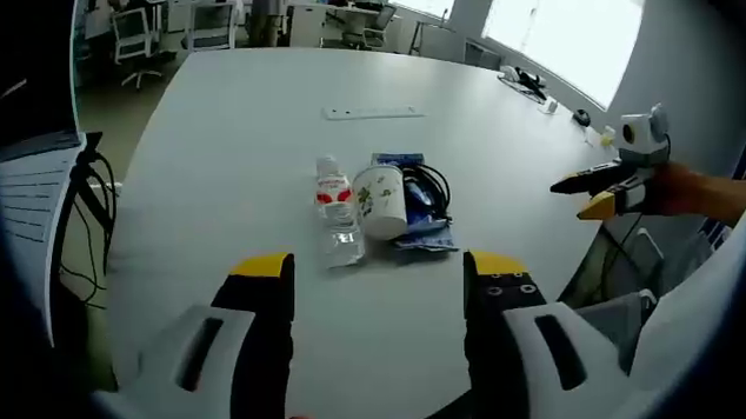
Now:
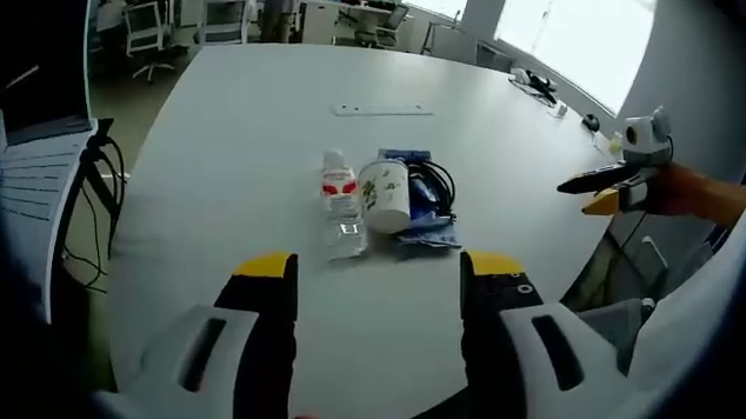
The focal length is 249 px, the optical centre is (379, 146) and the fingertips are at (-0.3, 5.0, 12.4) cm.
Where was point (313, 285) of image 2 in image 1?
[311, 291]
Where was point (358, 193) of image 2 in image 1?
[353, 200]
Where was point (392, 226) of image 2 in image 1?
[389, 232]
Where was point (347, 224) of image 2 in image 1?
[343, 233]
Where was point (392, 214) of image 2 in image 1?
[389, 221]
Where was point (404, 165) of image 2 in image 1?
[398, 169]
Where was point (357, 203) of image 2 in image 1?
[352, 210]
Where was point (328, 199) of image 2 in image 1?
[323, 207]
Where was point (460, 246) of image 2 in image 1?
[458, 248]
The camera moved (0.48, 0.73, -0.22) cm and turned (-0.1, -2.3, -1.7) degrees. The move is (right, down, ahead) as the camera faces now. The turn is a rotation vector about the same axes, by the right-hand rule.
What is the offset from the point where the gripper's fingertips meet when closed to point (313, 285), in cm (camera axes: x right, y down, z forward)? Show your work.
In image 1: (311, 291)
Lens distortion: too large to triangulate
Estimated depth ≈ 25.5 cm
Right of the camera ≈ -7.8 cm
Down from the camera ≈ 16.6 cm
From the fingertips = (right, down, depth) − fingertips = (-7.8, 16.6, 25.5) − (-0.3, 5.0, 12.4) = (-7.5, 11.6, 13.1) cm
If I closed now, would that point be between the fingertips? no
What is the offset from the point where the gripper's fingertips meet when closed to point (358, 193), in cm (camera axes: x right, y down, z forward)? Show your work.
In image 1: (353, 200)
Lens distortion: small
Corrected for the turn = (353, 200) rotated by (0.1, 2.3, 1.7) degrees = (361, 199)
Parallax in y = 199 − 193 = 6 px, too small to triangulate
Estimated depth ≈ 33.1 cm
Right of the camera ≈ -2.8 cm
Down from the camera ≈ 6.4 cm
From the fingertips = (right, down, depth) − fingertips = (-2.8, 6.4, 33.1) − (-0.3, 5.0, 12.4) = (-2.5, 1.4, 20.7) cm
If I closed now, would that point be between the fingertips? no
